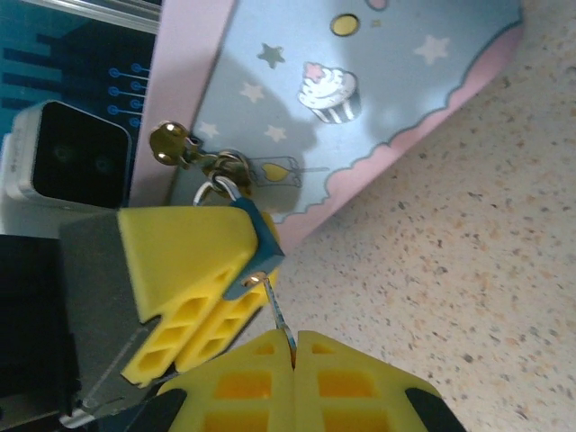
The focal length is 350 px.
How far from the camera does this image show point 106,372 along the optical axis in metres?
0.100

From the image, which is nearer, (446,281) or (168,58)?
(168,58)

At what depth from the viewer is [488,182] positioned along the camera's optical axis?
0.137 metres

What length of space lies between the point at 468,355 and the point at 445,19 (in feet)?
0.411

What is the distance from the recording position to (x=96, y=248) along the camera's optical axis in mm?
110

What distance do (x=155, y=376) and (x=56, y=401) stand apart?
0.035m

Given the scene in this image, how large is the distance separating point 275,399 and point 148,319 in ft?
0.160

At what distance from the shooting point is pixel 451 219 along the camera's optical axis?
5.97 inches

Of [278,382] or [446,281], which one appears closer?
[278,382]

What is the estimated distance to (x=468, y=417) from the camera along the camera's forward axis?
14.1cm

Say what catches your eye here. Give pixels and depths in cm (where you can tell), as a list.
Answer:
- thin dark metal key (277, 313)
- small dark metal padlock (259, 241): 10.9 cm

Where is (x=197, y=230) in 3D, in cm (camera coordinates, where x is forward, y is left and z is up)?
(10.5, 2.7, -0.3)

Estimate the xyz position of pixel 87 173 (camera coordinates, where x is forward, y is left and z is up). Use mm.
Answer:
(156, 90, 21)

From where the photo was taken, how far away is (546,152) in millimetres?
119

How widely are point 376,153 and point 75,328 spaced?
10.8 cm

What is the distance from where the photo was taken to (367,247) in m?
0.200

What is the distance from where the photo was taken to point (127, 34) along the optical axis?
2.278ft

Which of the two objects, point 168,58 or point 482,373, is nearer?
point 168,58
